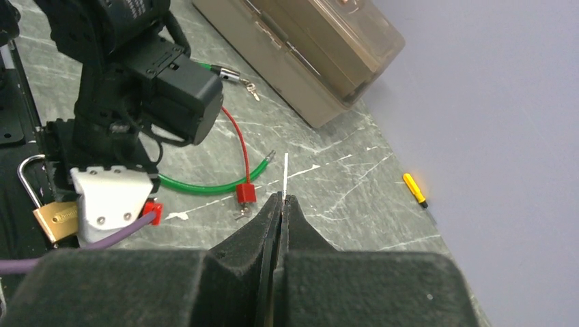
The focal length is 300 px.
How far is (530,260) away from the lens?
623mm

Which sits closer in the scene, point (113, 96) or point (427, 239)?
point (113, 96)

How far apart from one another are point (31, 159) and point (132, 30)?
0.27 meters

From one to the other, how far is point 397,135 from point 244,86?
0.42m

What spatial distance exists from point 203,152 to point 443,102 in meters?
0.55

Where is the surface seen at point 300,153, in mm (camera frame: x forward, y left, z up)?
(620, -11, 18)

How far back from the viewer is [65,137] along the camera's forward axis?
0.950 feet

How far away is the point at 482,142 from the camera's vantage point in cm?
64.5

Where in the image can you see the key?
(285, 170)

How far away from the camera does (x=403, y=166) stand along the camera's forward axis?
0.80 m

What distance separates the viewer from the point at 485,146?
0.64m

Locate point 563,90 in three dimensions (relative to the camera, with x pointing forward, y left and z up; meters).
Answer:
(0.530, -0.486, 0.129)

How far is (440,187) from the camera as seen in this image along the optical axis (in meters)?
0.73

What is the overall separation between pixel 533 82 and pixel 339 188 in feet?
1.39

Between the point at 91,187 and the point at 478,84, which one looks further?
the point at 478,84

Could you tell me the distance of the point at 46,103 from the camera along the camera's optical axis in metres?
0.41

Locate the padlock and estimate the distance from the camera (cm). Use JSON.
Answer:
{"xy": [56, 219], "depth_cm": 34.5}

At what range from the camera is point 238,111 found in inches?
22.95

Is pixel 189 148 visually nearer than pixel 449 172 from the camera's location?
Yes
